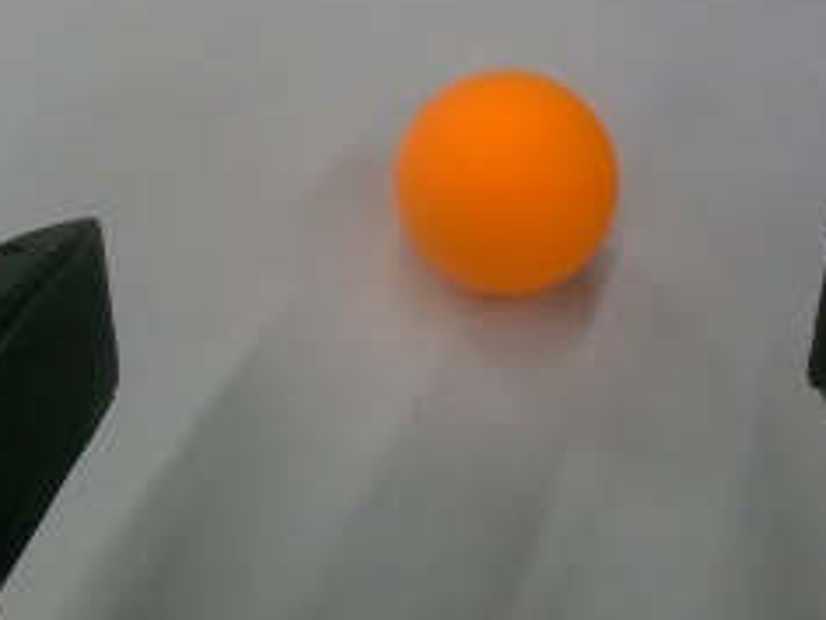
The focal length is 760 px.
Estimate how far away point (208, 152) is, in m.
0.16
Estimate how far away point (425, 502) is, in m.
0.12
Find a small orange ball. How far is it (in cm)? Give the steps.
Location: (505, 183)
Edge pixels: (505, 71), (505, 295)
Apparent size = 295 - 71 = 224 px
Physical size ≈ 3.9 cm
Depth = focal length × physical size / apparent size = 760 × 3.9 / 224 = 13.2 cm
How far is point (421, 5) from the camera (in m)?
0.20
